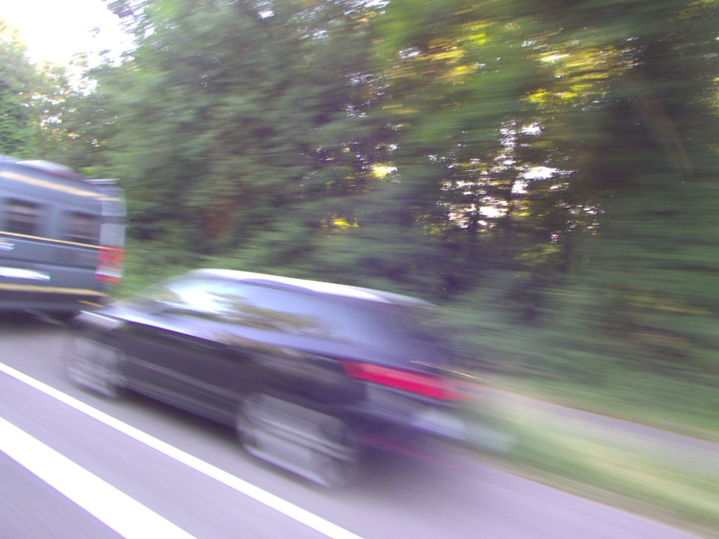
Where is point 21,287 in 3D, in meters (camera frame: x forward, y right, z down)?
(7.21, -4.98, 0.26)

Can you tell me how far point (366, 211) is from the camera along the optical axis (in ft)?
45.5

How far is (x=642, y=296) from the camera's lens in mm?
8596

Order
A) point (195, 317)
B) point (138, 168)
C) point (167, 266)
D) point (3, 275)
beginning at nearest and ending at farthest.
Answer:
1. point (195, 317)
2. point (3, 275)
3. point (138, 168)
4. point (167, 266)

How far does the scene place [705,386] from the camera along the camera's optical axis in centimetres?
781

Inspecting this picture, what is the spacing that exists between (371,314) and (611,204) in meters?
7.75

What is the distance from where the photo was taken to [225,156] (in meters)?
15.8

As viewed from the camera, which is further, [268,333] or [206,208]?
[206,208]

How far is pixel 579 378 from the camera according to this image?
27.9ft

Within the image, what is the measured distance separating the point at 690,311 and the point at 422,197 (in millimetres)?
8102

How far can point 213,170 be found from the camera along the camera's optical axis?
50.0 feet

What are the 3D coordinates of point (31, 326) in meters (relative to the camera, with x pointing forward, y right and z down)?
(8.50, -5.74, 0.97)

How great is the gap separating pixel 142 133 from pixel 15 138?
21.6 metres

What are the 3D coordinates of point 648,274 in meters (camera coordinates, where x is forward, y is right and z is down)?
(8.49, 5.51, 0.10)

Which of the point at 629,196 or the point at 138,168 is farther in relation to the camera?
the point at 138,168

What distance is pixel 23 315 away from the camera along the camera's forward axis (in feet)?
24.4

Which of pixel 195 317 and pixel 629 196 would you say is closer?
pixel 195 317

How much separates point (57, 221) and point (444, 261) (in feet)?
29.6

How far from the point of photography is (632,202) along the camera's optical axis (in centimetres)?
858

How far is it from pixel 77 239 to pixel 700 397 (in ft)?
35.0

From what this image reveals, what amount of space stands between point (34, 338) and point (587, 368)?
9447mm

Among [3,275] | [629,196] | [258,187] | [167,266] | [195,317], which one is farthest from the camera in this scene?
[167,266]

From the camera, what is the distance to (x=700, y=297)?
7.87 meters
